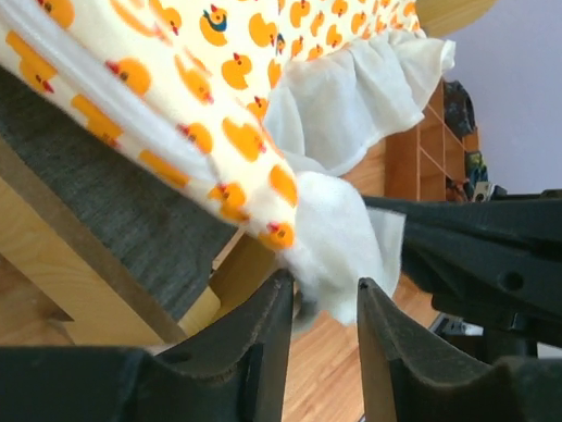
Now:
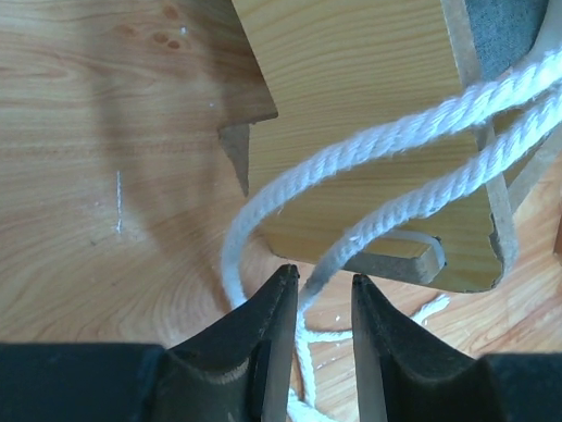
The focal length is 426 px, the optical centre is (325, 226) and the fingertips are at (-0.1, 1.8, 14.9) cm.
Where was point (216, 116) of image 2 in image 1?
[41, 308]
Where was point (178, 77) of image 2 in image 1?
[1, 294]
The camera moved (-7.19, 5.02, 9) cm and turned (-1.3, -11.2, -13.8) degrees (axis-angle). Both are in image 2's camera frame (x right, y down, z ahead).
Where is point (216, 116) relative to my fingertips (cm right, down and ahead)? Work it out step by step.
In image 1: (41, 308)
Lens distortion: small
Without the rotation = (41, 308) rotated by (1.3, 11.2, 13.8) degrees = (140, 237)
Disparity in y = 237 - 116 = 121 px
Pixels from centre = 237 - 226 = 11 px
Depth = (focal length * move down - pixels from centre * move ahead) / disparity = (426 * 5.02 - 11 * 9) / 121 = (2138.52 - 99) / 121 = 2039.52 / 121 = 16.9 cm
Right of the camera = (x - centre x) * depth / focal length = (216 - 325) * 16.9 / 426 = -4.3 cm
Down from the camera = (y - centre y) * depth / focal length = (116 - 226) * 16.9 / 426 = -4.4 cm
From the fingertips = (right, down, depth) - fingertips = (-4.3, -4.4, 16.9) - (-0.1, 1.8, 14.9) = (-4.2, -6.2, 2.0) cm
Would the fingertips close on that exact spot? no
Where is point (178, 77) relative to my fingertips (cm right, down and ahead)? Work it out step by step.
In image 1: (1, 294)
Lens distortion: small
Without the rotation = (1, 294) rotated by (1.3, 11.2, 13.8) degrees = (112, 216)
Disparity in y = 216 - 77 = 139 px
Pixels from centre = 216 - 226 = -10 px
Depth = (focal length * move down - pixels from centre * move ahead) / disparity = (426 * 5.02 - (-10) * 9) / 139 = (2138.52 - (-90)) / 139 = 2228.52 / 139 = 16.0 cm
Right of the camera = (x - centre x) * depth / focal length = (178 - 325) * 16.0 / 426 = -5.5 cm
Down from the camera = (y - centre y) * depth / focal length = (77 - 226) * 16.0 / 426 = -5.6 cm
From the fingertips = (right, down, depth) - fingertips = (-5.5, -5.6, 16.0) - (-0.1, 1.8, 14.9) = (-5.4, -7.4, 1.1) cm
Would the fingertips close on that exact spot? no
